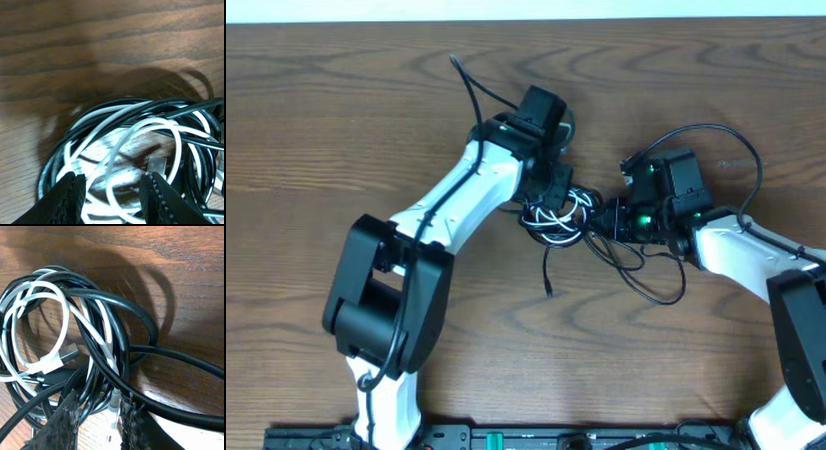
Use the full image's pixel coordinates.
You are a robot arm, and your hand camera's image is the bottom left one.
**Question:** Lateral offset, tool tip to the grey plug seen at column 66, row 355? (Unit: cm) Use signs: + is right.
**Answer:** -2

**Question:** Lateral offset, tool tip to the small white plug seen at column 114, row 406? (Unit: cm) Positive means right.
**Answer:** 1

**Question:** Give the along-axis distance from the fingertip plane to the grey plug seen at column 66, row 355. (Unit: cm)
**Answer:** 5

